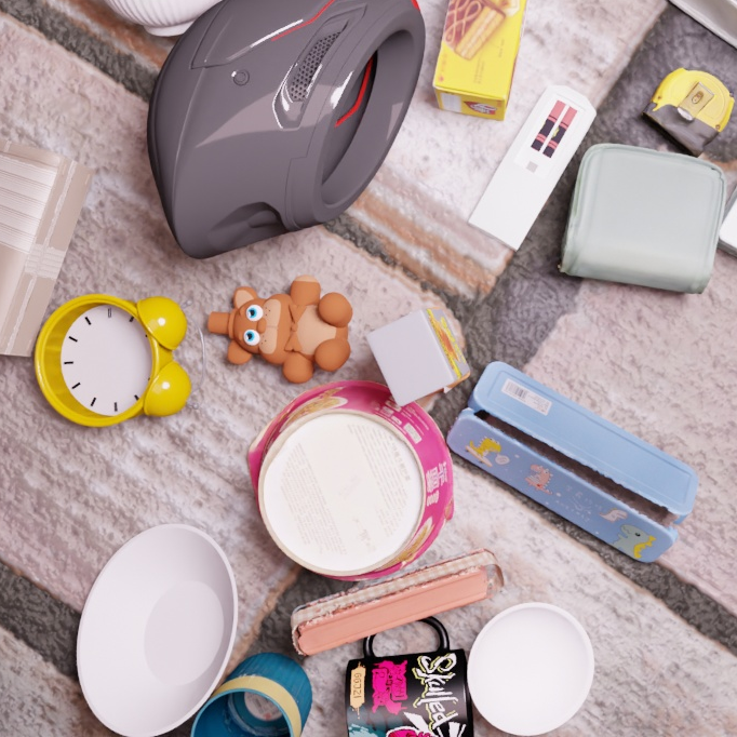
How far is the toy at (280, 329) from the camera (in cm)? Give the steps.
Endpoints: (207, 319), (351, 319)
True span ~ 12.3 cm
Apparent span = 351 - 207 = 144 px
Focal length ~ 990 px
Distance from the camera = focal length * true span / apparent span = 990 * 12.3 / 144 = 84.6 cm
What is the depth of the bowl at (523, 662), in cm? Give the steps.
Endpoints: (531, 602), (531, 736)
True span ~ 11.5 cm
Apparent span = 736 - 602 = 134 px
Distance from the camera = focal length * true span / apparent span = 990 * 11.5 / 134 = 85.0 cm
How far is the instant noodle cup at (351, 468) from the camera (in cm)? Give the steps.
Endpoints: (251, 480), (453, 480)
True span ~ 17.1 cm
Apparent span = 453 - 251 = 202 px
Distance from the camera = focal length * true span / apparent span = 990 * 17.1 / 202 = 83.8 cm
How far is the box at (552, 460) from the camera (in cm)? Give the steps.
Endpoints: (469, 397), (685, 519)
True span ~ 21.2 cm
Apparent span = sqrt((685 - 469)**2 + (519 - 397)**2) = 248 px
Distance from the camera = focal length * true span / apparent span = 990 * 21.2 / 248 = 84.6 cm
